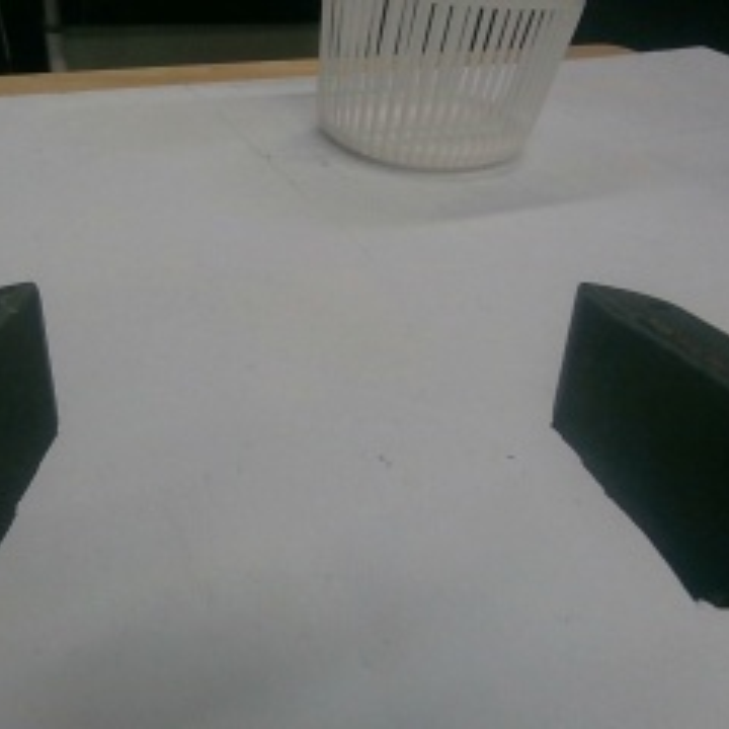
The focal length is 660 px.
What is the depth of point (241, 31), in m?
1.639
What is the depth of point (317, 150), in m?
0.364
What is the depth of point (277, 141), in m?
0.369
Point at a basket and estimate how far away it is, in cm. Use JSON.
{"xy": [435, 74], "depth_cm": 31.5}
